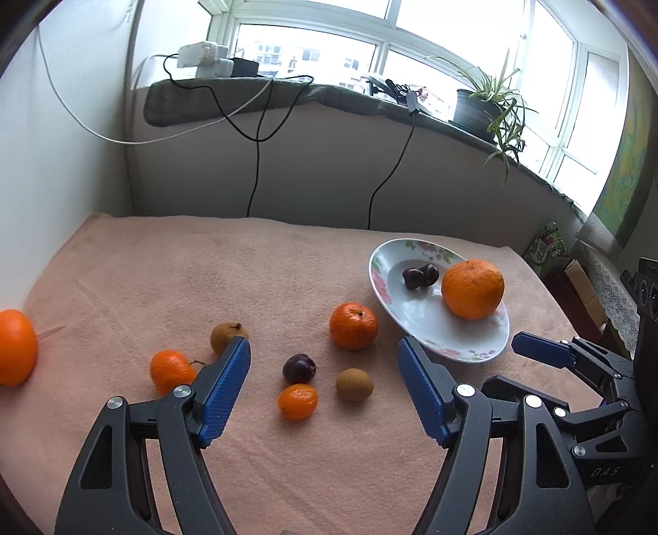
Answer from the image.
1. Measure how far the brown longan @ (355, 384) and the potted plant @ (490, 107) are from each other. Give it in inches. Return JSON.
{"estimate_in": 24.4}
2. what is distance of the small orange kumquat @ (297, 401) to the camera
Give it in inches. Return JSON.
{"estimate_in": 5.9}
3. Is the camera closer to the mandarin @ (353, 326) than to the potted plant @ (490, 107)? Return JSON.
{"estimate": true}
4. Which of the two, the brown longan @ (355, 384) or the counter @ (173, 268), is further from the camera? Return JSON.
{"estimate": "counter"}
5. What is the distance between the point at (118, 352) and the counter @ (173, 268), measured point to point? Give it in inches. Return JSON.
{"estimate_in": 4.4}
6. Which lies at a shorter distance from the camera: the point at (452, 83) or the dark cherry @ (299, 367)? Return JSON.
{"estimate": "dark cherry @ (299, 367)"}
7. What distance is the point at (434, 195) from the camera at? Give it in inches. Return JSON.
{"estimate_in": 19.8}
